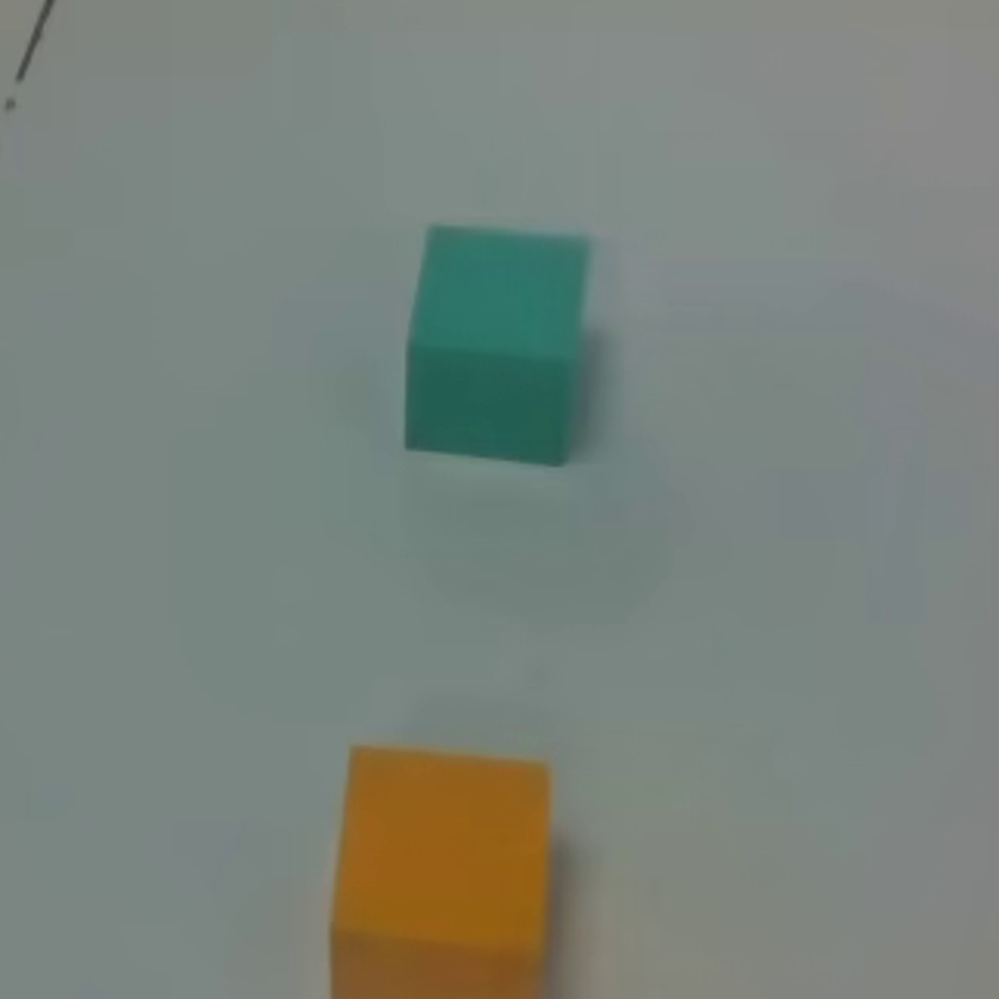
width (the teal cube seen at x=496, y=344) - 4.1 cm
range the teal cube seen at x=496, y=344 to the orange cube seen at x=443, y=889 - 14.3 cm
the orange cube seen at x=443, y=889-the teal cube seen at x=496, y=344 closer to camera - the orange cube
